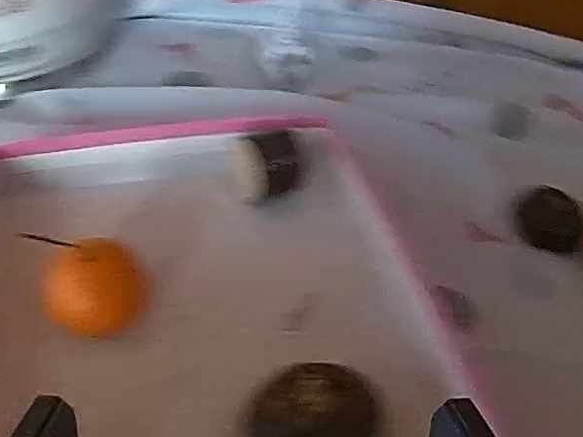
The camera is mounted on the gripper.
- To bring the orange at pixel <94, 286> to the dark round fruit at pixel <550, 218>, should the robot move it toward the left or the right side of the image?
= right
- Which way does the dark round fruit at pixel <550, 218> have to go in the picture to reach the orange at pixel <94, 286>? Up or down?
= down
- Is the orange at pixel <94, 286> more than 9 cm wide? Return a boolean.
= false
